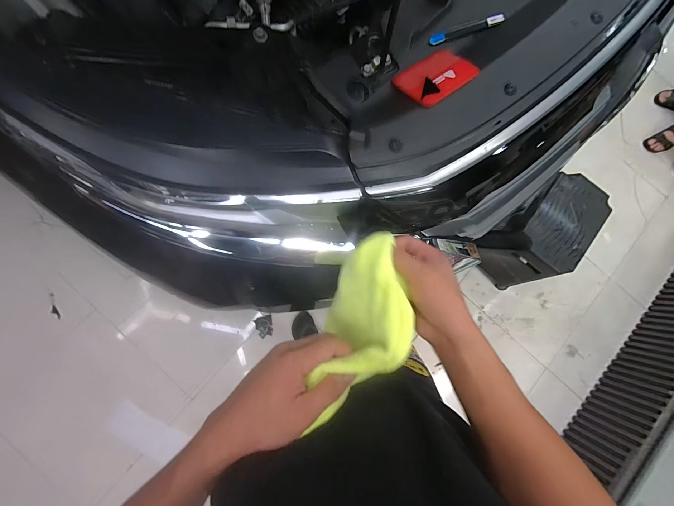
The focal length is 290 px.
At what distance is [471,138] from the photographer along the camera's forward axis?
40.3 centimetres

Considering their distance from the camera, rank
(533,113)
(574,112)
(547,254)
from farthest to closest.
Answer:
1. (547,254)
2. (574,112)
3. (533,113)

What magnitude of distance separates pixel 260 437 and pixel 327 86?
39.7cm

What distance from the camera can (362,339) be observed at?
32.2 centimetres

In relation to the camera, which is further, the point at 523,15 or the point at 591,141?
the point at 591,141

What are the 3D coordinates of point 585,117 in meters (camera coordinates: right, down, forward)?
(0.450, -0.245, 0.521)

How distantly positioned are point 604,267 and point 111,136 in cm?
199.2

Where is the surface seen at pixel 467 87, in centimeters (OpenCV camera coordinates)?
(18.0, -22.9, 39.8)

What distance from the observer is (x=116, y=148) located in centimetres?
32.9

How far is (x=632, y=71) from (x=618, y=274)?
4.458 feet

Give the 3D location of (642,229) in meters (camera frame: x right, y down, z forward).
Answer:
(1.559, -0.120, 1.467)

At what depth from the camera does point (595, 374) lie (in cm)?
138.6

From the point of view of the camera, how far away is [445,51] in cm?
42.4

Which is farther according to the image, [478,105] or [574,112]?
[574,112]

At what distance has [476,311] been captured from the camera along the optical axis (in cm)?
138.8

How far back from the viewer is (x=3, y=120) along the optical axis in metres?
0.32

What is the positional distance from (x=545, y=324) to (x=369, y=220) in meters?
1.42

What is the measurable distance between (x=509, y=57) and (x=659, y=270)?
71.24 inches

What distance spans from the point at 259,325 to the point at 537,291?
133.8cm

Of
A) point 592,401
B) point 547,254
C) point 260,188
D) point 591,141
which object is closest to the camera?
point 260,188

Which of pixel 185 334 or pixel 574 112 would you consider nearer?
pixel 574 112

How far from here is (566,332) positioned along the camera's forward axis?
1.40 metres

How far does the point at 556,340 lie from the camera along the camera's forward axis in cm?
139.9
